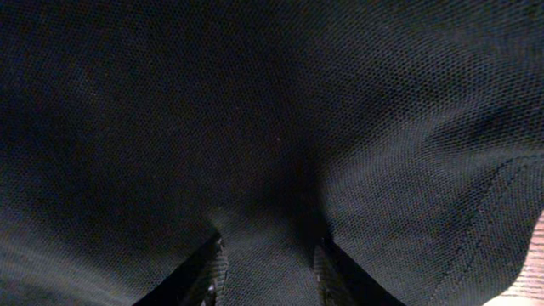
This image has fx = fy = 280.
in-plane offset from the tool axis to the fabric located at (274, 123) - Right 0cm and up 5cm.
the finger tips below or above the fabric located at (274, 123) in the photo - Below.
